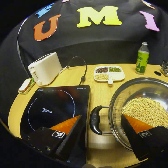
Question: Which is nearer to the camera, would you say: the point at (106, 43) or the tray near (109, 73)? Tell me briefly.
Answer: The tray near (109, 73), by the look of it.

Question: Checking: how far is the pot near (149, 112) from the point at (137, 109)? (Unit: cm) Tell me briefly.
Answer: It comes to 4.2 cm.

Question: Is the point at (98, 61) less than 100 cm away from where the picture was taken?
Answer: Yes.

